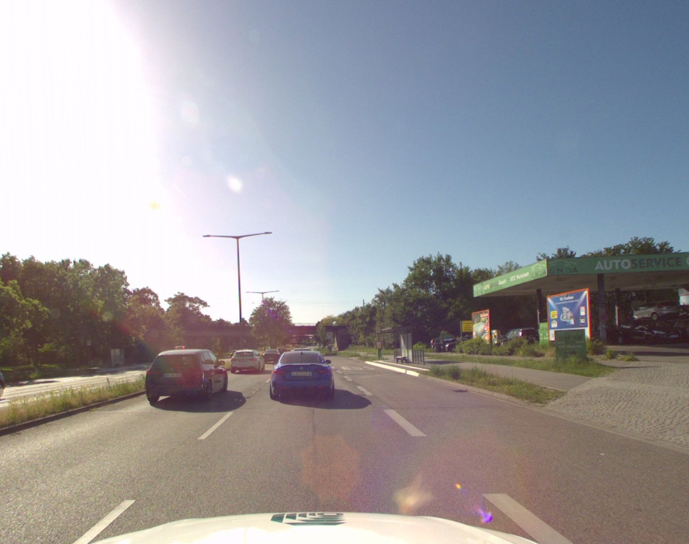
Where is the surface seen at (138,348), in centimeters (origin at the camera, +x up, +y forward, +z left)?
(-1181, 6648, 3284)

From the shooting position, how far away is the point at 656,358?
20.5 m

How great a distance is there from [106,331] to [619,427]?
2252 inches

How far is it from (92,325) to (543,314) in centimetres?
4432

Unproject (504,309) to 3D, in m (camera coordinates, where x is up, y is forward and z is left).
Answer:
(-4.85, 57.04, -19.53)

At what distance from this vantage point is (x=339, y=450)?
6.32 metres

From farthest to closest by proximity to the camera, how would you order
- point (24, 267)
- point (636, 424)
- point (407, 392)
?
point (24, 267) → point (407, 392) → point (636, 424)

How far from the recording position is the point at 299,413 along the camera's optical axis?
9.81m

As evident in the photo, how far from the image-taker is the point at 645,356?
73.2 feet

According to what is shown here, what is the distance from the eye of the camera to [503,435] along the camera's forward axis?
24.3 feet

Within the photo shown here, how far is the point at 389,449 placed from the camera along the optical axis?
20.9ft

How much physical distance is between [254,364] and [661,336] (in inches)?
950

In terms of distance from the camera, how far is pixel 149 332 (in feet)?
221

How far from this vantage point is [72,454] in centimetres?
591

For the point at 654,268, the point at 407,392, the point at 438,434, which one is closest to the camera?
the point at 438,434

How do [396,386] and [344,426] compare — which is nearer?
[344,426]

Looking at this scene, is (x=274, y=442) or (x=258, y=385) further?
(x=258, y=385)

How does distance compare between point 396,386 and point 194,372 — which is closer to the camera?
point 194,372

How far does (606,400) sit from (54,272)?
60.0 meters

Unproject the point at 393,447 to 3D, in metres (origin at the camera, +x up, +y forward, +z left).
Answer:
(-2.65, 6.54, -0.73)

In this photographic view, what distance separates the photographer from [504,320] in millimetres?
59572

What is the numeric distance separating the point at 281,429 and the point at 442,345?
44.7m

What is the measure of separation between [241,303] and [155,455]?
35210 mm
